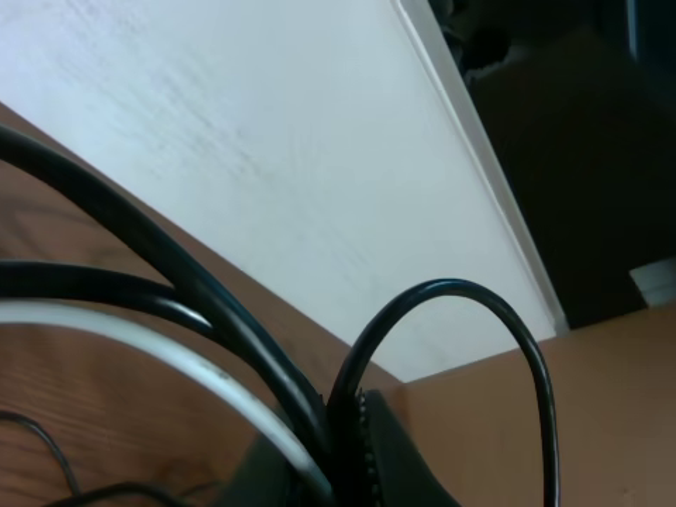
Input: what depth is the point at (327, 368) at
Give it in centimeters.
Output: 79.0 centimeters
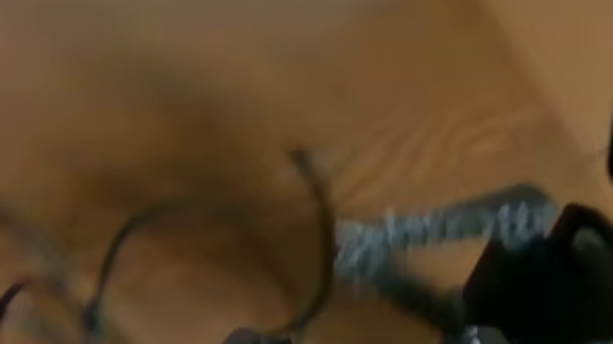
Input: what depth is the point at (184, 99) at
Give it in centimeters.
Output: 51.0 centimeters
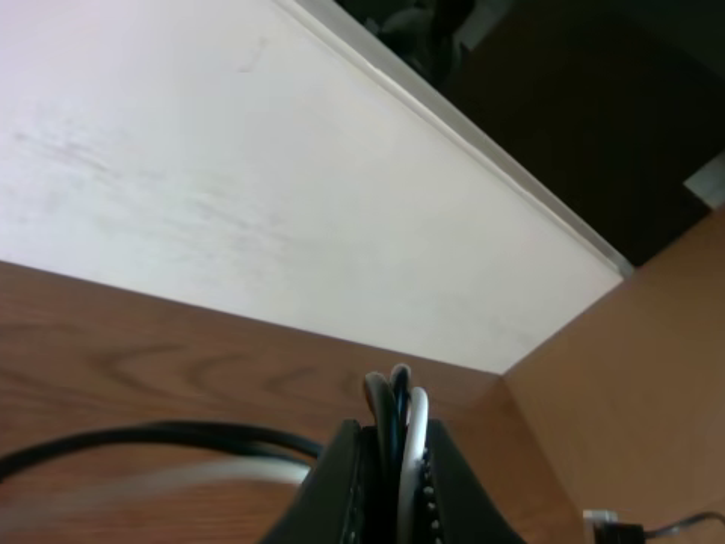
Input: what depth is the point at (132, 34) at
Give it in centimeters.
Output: 38.6 centimeters
